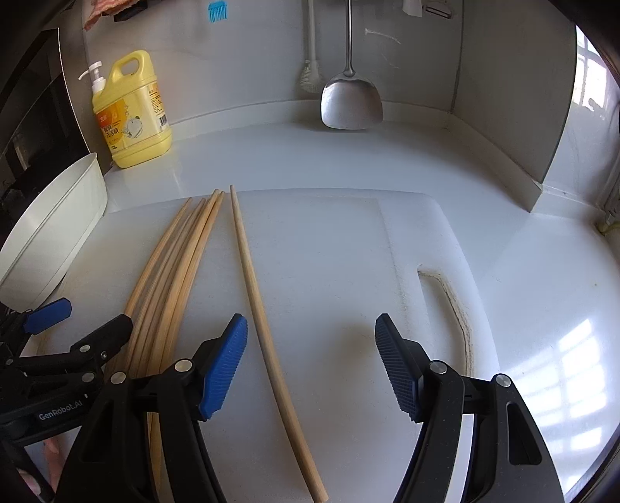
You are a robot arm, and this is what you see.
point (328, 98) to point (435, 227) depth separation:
11.6 cm
